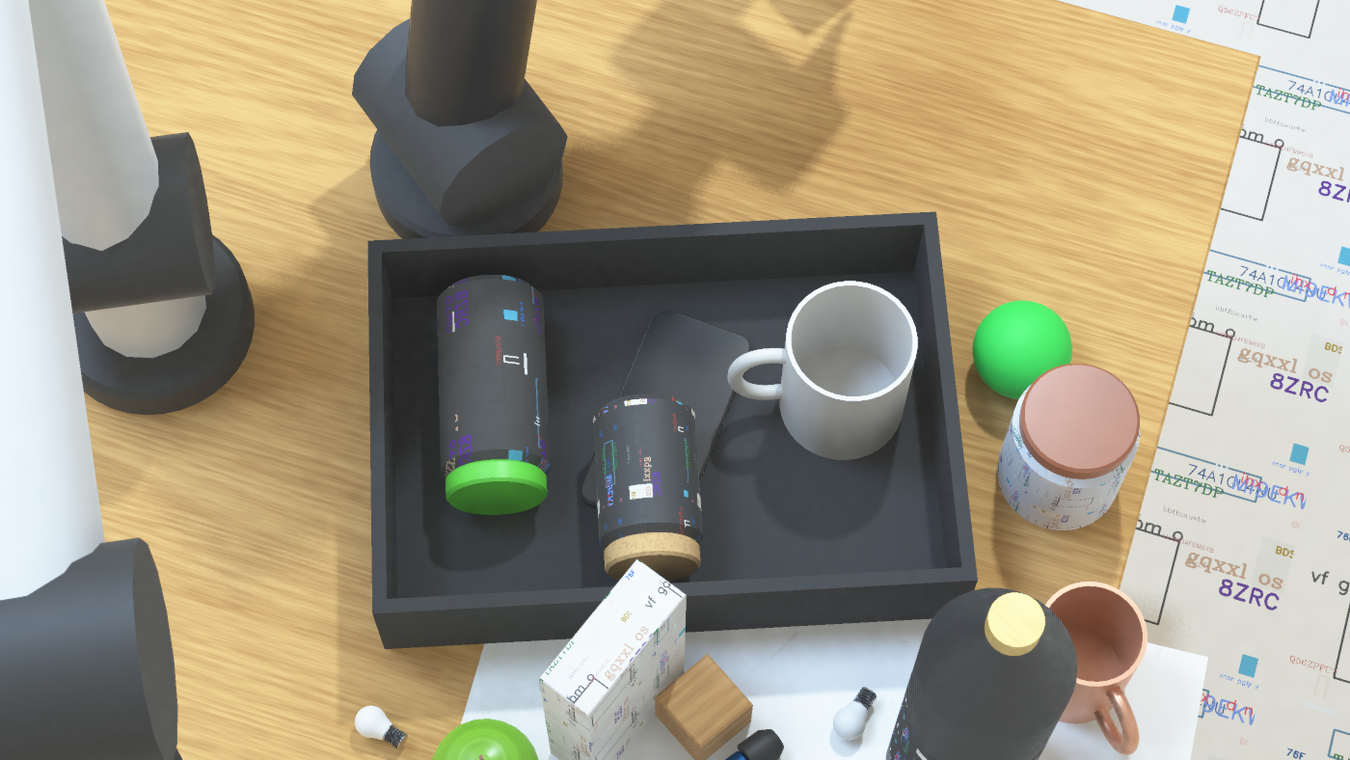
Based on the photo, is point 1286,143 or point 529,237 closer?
point 529,237

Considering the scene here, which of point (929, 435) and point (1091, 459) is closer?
point (1091, 459)

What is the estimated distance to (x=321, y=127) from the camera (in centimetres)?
179.3

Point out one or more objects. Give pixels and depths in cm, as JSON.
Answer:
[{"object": "jar", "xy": [493, 394], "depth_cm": 162.8}, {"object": "block", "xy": [703, 709], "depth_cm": 157.7}]

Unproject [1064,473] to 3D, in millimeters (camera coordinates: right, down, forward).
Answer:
(246, 59, 1585)

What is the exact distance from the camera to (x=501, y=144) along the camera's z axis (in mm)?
1638

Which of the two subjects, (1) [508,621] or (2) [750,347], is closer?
(1) [508,621]

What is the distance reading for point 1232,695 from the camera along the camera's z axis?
2.36 m

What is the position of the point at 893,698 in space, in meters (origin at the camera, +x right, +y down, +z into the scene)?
(0.141, 0.206, 1.626)

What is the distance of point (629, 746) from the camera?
1.61 m

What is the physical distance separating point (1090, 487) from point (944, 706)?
0.27 meters

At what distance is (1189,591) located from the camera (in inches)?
94.52

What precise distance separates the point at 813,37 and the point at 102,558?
0.86 metres

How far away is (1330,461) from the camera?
245.4 centimetres

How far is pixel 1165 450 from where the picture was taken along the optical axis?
245.8 cm

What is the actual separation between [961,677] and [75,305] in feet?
1.99

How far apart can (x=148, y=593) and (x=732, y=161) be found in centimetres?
74.5

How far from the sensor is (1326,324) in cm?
251.2
